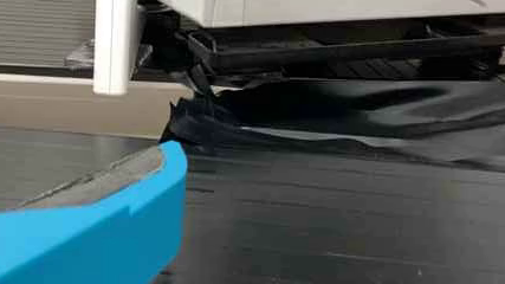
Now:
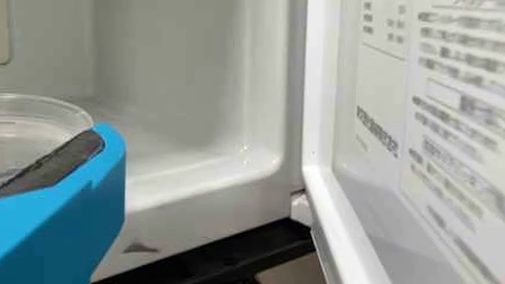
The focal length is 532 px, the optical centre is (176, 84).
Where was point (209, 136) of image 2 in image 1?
out of view
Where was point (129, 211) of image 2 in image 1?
out of view
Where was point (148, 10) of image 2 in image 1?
out of view
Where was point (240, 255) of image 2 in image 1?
out of view
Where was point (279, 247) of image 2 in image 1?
out of view
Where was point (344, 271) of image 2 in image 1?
out of view
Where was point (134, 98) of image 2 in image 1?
out of view
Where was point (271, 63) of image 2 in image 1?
out of view
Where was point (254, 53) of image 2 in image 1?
out of view
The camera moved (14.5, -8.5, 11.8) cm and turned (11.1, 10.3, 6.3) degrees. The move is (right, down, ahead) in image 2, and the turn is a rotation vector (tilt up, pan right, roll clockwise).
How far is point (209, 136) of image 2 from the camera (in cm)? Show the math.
Match in image 1: out of view, so can't triangulate
Estimated depth ≈ 37.1 cm
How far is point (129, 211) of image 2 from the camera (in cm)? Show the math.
Match in image 1: out of view, so can't triangulate
Estimated depth ≈ 26.6 cm
